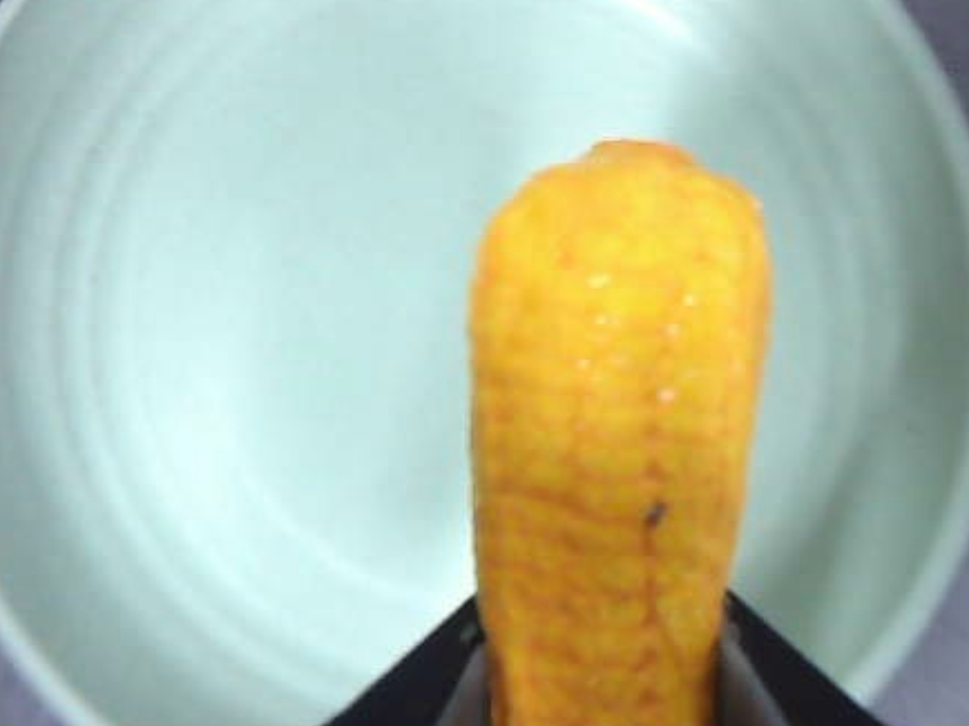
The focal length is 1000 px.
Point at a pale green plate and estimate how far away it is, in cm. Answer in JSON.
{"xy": [235, 130], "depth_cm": 20.4}
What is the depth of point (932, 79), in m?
0.192
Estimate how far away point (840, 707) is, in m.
0.101
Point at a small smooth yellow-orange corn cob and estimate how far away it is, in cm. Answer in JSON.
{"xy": [621, 273], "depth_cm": 10.0}
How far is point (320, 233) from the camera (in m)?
0.207
